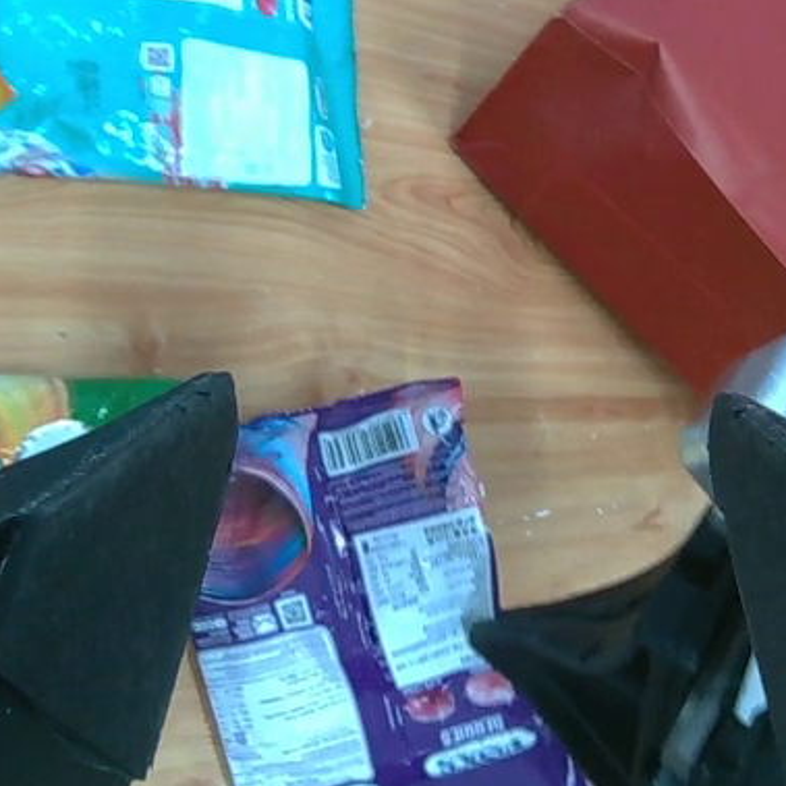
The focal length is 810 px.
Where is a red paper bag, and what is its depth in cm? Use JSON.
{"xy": [784, 127], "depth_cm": 35.8}
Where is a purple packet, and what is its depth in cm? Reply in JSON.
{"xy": [351, 567], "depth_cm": 29.8}
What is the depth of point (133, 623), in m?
0.106
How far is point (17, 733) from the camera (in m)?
0.080
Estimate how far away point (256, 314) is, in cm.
36.1
